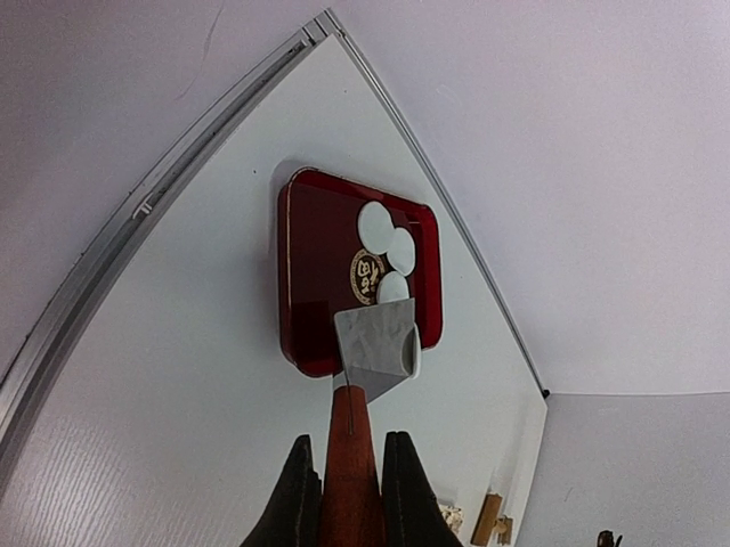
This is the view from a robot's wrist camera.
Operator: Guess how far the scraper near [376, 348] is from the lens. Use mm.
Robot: 226 mm
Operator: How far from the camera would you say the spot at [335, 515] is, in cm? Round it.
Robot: 6 cm
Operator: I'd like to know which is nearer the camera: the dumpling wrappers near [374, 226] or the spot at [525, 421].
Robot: the dumpling wrappers near [374, 226]
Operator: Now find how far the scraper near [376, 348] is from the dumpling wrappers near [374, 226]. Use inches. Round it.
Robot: 8 in
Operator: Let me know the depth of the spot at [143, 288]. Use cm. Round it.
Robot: 22 cm
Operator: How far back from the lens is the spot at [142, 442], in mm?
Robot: 200 mm
